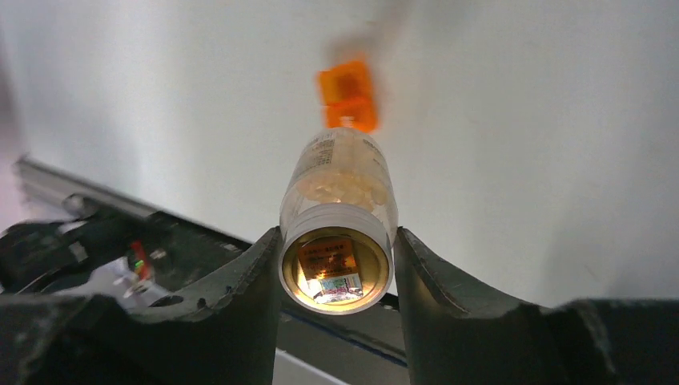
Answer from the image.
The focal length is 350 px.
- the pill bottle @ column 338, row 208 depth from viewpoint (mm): 120
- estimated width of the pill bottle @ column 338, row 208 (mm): 45
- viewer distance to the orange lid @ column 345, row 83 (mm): 281
